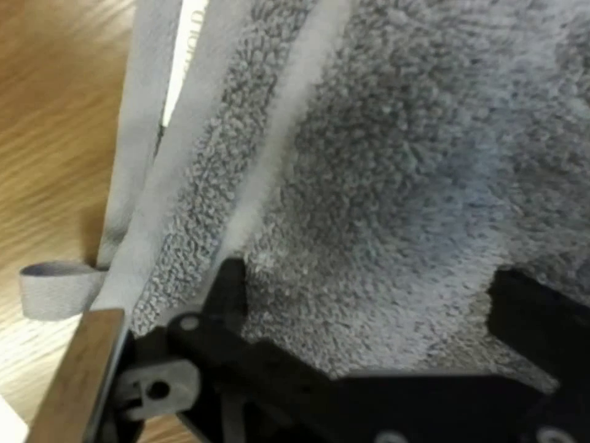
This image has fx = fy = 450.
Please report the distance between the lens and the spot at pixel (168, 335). Looking through the camera, the spot at pixel (168, 335) is about 113 mm away.
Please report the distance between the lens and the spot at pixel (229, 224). Looking through the camera, the spot at pixel (229, 224) is about 161 mm away.
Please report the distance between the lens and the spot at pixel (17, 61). Looking through the camera, the spot at pixel (17, 61) is about 156 mm away.
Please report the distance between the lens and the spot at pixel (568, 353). Looking through the camera, the spot at pixel (568, 353) is about 94 mm away.
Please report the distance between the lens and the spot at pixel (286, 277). Looking through the camera, the spot at pixel (286, 277) is about 163 mm away.
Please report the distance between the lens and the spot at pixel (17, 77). Looking through the camera, the spot at pixel (17, 77) is about 157 mm away.
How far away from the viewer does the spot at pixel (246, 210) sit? The camera's distance to the spot at pixel (246, 210) comes out to 160 mm.
